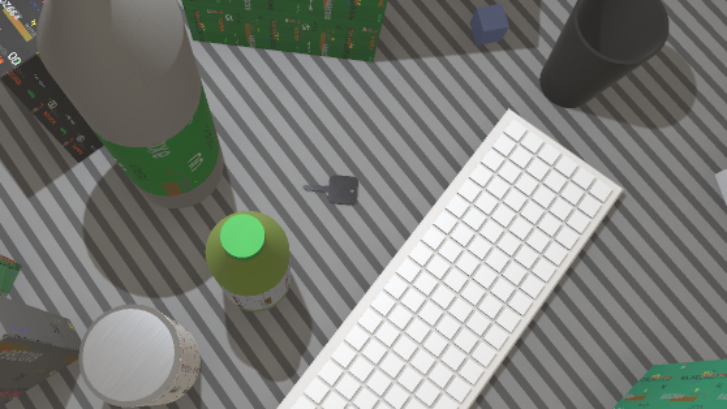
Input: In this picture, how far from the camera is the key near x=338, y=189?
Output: 616 millimeters
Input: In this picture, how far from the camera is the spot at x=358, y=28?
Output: 604 millimeters
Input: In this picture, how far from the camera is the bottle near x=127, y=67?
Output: 367 millimeters
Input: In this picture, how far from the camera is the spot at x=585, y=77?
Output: 597 millimeters
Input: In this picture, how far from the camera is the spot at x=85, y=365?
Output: 447 millimeters
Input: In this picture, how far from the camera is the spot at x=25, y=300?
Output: 560 millimeters
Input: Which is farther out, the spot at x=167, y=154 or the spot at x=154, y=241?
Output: the spot at x=154, y=241
